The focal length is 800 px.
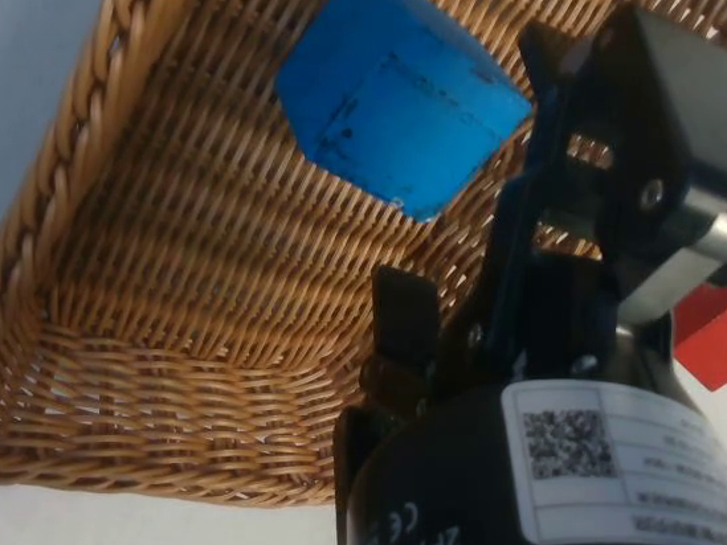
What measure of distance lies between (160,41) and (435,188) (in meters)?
0.091

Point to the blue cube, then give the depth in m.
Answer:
(399,109), 0.228 m

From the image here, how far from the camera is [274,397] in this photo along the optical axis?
35.3cm

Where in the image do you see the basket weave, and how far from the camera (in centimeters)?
[148,294], 31.1 centimeters

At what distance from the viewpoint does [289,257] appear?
0.318 m

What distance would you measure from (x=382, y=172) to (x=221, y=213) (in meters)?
0.082

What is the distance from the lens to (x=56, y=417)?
0.295 metres

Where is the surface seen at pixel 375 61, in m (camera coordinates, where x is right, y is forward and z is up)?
(0.003, 0.218, 0.057)

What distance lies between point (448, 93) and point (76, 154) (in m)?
0.103

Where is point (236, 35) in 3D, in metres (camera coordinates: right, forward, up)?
(-0.040, 0.258, 0.075)

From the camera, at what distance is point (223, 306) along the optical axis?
32.5cm

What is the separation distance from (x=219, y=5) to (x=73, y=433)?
160 millimetres

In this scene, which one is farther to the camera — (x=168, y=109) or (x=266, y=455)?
(x=266, y=455)

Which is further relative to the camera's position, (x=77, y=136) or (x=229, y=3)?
(x=229, y=3)

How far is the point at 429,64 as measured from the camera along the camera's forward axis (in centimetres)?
22.1

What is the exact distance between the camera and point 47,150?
0.215m

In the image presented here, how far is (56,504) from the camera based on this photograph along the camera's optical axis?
0.396m

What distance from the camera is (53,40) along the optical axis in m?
0.256

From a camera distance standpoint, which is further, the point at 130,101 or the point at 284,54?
the point at 284,54
